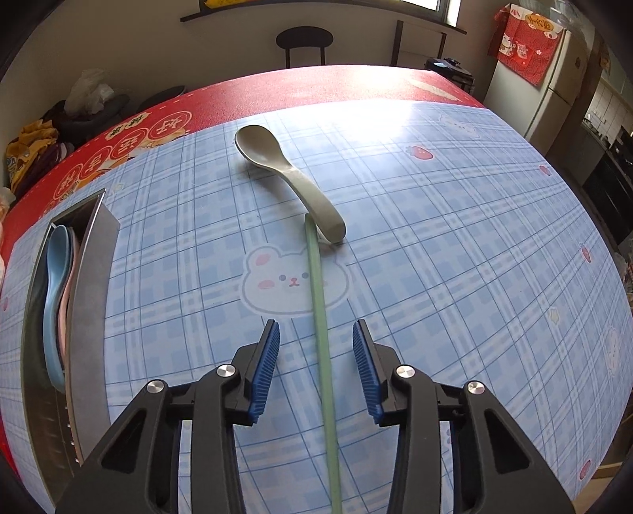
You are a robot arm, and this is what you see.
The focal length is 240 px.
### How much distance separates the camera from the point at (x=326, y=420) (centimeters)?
approximately 10.7 cm

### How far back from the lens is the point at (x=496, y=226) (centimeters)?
approximately 17.3 cm

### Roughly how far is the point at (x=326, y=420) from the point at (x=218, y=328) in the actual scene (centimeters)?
approximately 8.0 cm

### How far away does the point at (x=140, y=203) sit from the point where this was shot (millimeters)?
approximately 184 mm

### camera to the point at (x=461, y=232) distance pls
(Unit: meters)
approximately 0.168 m

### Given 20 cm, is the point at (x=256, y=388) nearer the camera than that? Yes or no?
yes

